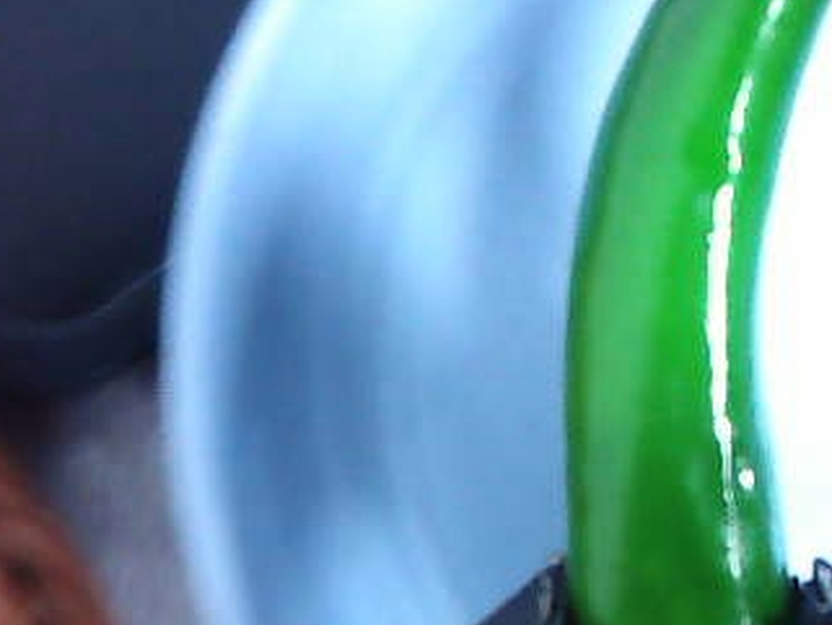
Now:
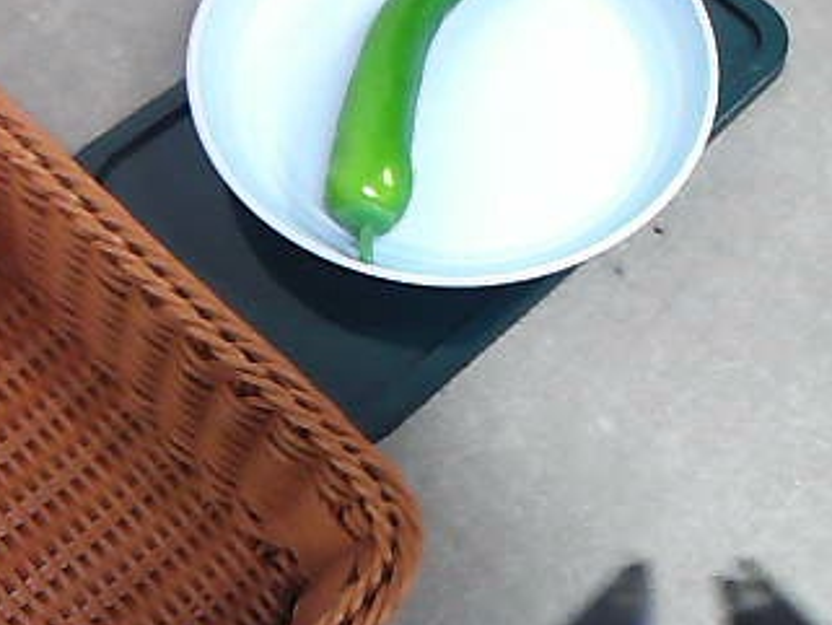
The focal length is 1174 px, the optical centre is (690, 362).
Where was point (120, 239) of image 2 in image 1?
out of view
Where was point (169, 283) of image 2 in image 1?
out of view
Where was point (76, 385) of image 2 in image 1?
out of view
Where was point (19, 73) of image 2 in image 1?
out of view
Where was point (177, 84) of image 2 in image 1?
out of view
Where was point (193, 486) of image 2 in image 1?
out of view
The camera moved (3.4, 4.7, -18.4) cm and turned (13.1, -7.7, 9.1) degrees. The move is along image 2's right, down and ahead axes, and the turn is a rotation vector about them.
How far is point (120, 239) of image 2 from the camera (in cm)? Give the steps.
Match in image 1: out of view, so can't triangulate
Estimated depth ≈ 37.5 cm
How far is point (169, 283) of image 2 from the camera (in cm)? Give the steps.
Match in image 1: out of view, so can't triangulate
Estimated depth ≈ 37.1 cm
